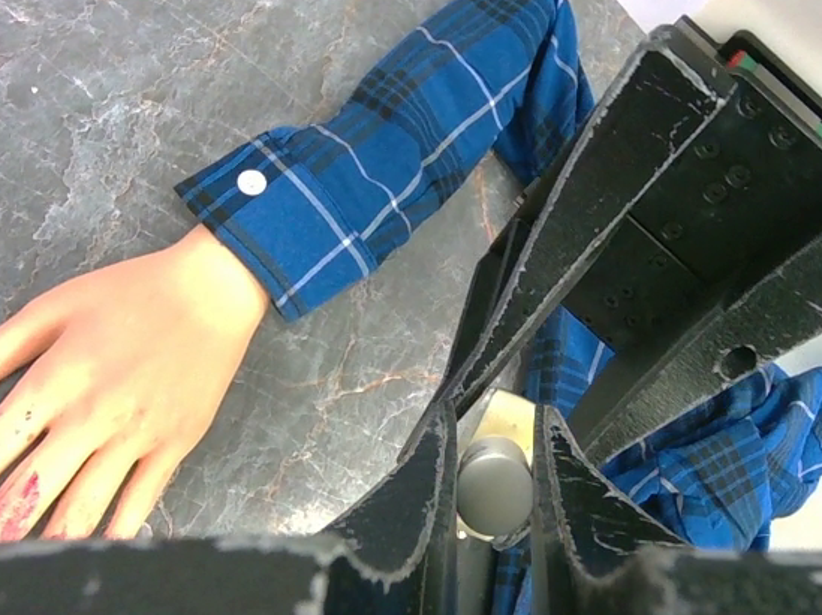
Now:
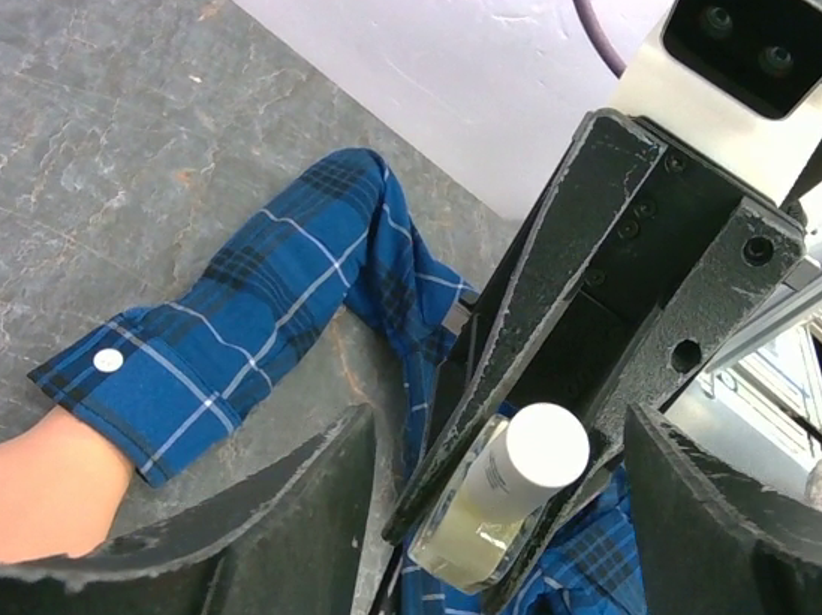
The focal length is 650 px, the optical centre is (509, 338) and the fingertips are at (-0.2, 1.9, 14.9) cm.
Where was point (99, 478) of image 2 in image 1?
[238, 304]
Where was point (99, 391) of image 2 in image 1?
[241, 215]
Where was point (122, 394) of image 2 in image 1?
[263, 221]
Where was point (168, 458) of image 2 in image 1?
[303, 295]
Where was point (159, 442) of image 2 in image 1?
[296, 277]
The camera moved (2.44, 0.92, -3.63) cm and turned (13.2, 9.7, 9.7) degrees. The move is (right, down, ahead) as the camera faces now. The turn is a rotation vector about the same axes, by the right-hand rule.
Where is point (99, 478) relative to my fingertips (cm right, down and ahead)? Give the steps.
Match in image 1: (238, 304)
Lens distortion: small
With the camera's turn undone = (238, 304) rotated by (-13.2, -9.7, -9.7) degrees = (100, 521)
Disparity in y = 521 - 478 = 43 px
Pixels from centre = 521 - 338 = 183 px
Depth = (focal length * move down - pixels from centre * move ahead) / disparity = (650 * 0.92 - 183 * (-3.63)) / 43 = (598 - (-664.29)) / 43 = 1262.29 / 43 = 29.4 cm
Right of the camera ≈ -18.8 cm
Down from the camera ≈ 6.4 cm
Offset = (right, down, depth) - fingertips = (-18.8, 6.4, 29.4) - (-0.2, 1.9, 14.9) = (-18.6, 4.5, 14.5) cm
Would the fingertips close on that exact spot? no
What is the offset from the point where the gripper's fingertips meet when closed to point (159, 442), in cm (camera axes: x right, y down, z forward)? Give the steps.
Match in image 1: (296, 277)
Lens distortion: small
With the camera's turn undone = (296, 277) rotated by (-13.2, -9.7, -9.7) degrees = (167, 478)
Disparity in y = 478 - 442 = 36 px
Pixels from centre = 478 - 338 = 140 px
Depth = (focal length * move down - pixels from centre * move ahead) / disparity = (650 * 0.92 - 140 * (-3.63)) / 36 = (598 - (-508.2)) / 36 = 1106.2 / 36 = 30.7 cm
Right of the camera = (x - centre x) * depth / focal length = (159 - 509) * 30.7 / 650 = -16.5 cm
Down from the camera = (y - centre y) * depth / focal length = (442 - 338) * 30.7 / 650 = 4.9 cm
Offset = (right, down, depth) - fingertips = (-16.5, 4.9, 30.7) - (-0.2, 1.9, 14.9) = (-16.3, 3.0, 15.8) cm
Would the fingertips close on that exact spot? no
